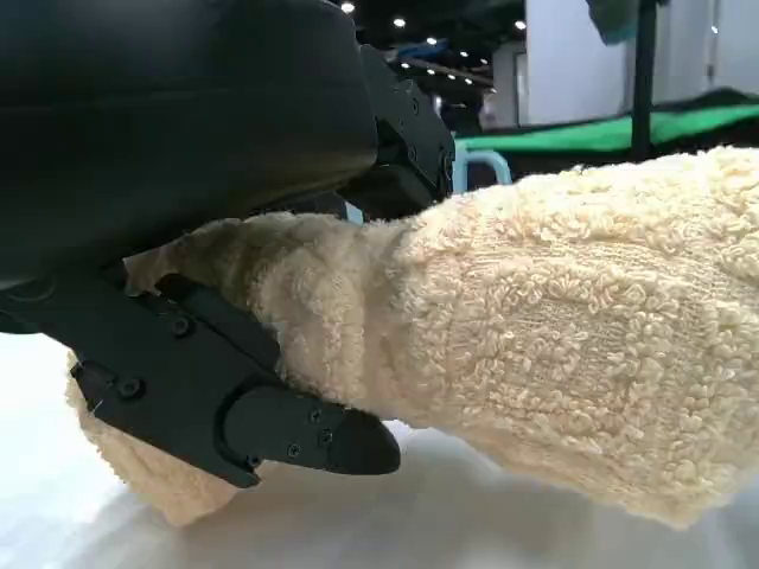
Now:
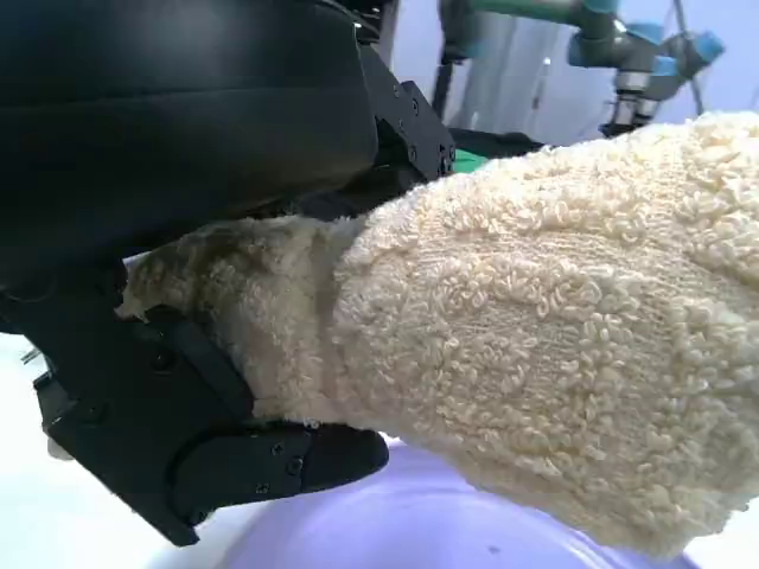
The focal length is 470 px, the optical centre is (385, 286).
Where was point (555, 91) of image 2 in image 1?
[733, 52]
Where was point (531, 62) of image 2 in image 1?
[696, 27]
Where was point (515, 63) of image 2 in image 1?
[676, 35]
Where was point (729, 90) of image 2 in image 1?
out of view
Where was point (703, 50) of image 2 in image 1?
out of view
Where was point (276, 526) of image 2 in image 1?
out of view
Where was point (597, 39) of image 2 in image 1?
out of view
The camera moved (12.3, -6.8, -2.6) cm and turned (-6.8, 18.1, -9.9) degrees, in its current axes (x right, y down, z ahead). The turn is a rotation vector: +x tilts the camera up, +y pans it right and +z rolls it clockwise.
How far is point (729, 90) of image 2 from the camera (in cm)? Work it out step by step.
In image 1: out of view, so can't triangulate
Estimated depth ≈ 144.1 cm
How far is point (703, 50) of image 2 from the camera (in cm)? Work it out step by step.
In image 1: out of view, so can't triangulate
Estimated depth ≈ 108.6 cm
